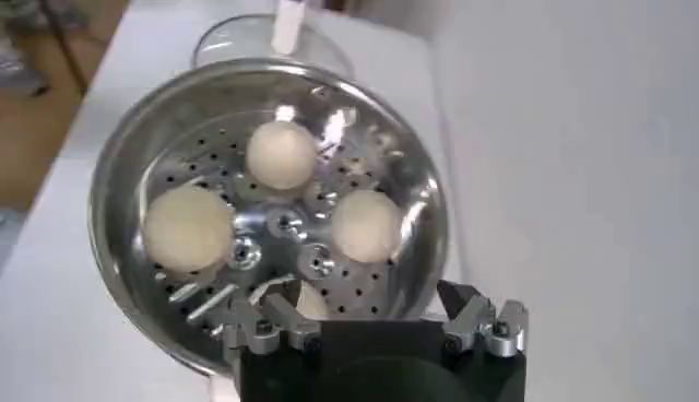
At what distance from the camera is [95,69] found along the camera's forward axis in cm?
136.5

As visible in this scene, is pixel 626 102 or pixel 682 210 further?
pixel 626 102

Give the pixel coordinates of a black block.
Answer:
(377, 366)

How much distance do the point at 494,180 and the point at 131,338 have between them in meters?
0.538

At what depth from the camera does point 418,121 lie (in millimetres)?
720

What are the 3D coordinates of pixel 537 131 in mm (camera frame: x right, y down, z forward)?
(251, -104, 490)

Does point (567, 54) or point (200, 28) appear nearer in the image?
point (567, 54)

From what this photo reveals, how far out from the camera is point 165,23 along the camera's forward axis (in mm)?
651

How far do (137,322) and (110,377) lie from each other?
0.234 m

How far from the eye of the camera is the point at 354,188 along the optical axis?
400 millimetres

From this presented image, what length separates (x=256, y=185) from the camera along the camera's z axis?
1.248ft

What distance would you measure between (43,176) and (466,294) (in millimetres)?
1491

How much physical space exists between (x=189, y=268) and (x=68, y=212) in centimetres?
28.1

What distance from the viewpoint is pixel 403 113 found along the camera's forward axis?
28.33 inches

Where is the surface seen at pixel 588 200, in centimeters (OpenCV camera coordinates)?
(26.2, -0.9, 40.2)

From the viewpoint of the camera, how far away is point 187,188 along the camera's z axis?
0.317 m

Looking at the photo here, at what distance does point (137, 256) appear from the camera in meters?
0.304

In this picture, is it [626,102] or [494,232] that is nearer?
[626,102]
